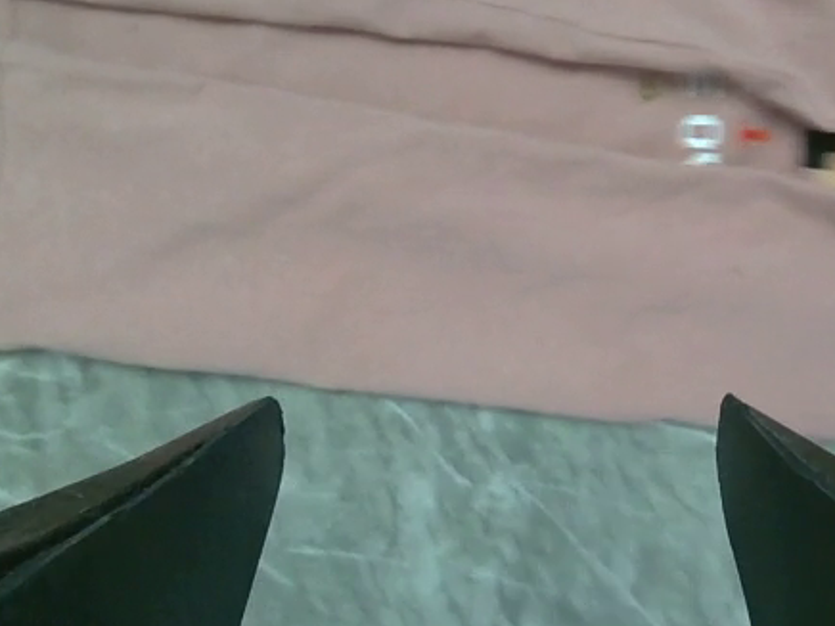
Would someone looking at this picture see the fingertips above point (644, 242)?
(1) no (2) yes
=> (1)
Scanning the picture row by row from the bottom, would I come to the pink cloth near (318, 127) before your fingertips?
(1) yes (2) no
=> (2)
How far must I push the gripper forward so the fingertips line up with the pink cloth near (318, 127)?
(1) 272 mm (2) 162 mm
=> (2)
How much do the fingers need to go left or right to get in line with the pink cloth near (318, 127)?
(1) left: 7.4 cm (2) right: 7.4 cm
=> (1)
